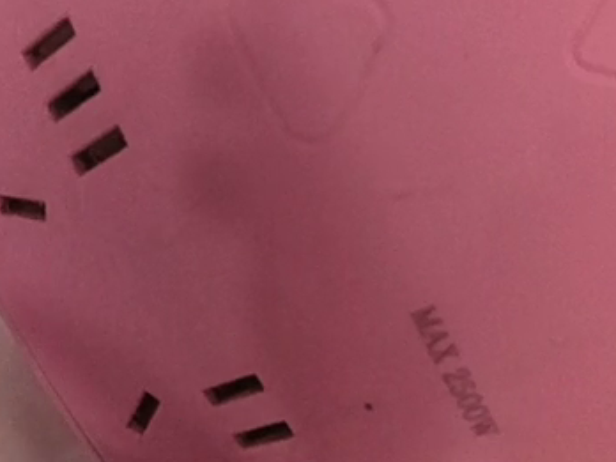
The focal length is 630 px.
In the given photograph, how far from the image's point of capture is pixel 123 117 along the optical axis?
5.4cm

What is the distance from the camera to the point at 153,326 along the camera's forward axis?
0.200 ft

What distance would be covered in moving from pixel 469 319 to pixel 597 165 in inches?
0.67

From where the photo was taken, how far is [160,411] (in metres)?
0.065

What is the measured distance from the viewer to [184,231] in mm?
56

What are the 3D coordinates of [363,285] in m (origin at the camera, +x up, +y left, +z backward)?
(-0.005, -0.005, -0.053)

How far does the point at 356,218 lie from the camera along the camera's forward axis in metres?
0.051

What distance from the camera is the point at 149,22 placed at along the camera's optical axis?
5.0 cm

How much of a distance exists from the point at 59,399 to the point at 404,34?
5.6 centimetres

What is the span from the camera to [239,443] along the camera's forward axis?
64 mm

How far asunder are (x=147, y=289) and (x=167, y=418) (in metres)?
0.016

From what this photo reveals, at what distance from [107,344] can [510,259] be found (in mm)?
42

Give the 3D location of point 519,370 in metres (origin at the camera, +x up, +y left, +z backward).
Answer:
(-0.013, -0.018, -0.052)

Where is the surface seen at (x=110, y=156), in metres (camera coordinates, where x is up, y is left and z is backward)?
(0.007, 0.018, -0.055)

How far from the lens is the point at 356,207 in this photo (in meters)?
0.051

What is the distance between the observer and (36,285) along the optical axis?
6.3 centimetres

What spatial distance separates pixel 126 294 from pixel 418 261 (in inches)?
1.14
